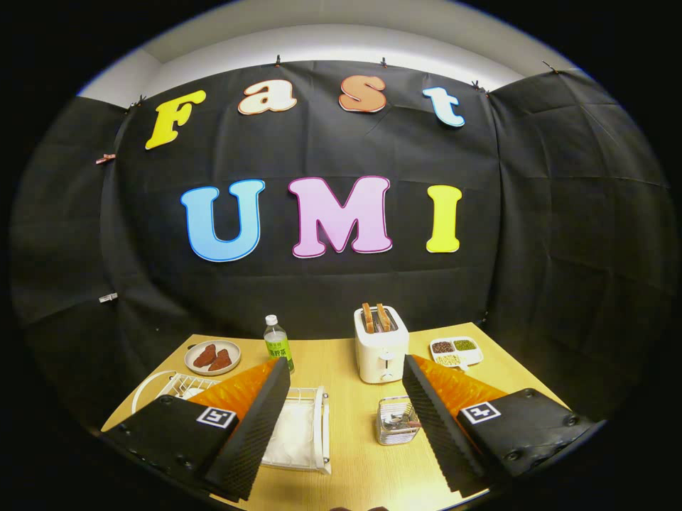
**Question:** The spot at pixel column 342, row 172 is how far from the camera, in inches?
**Answer:** 30.2

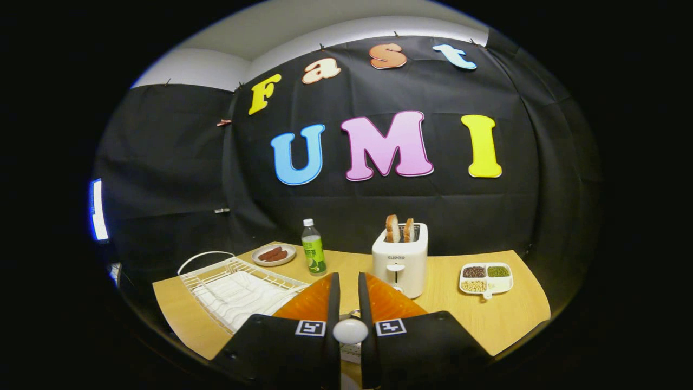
**Question:** The spot at pixel column 367, row 196 is how far from the camera, in inches?
**Answer:** 28.4

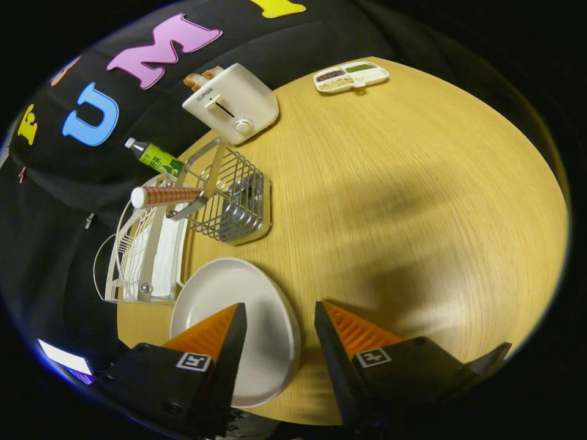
**Question:** The spot at pixel column 416, row 297 is how far from the camera, in inches?
**Answer:** 4.9

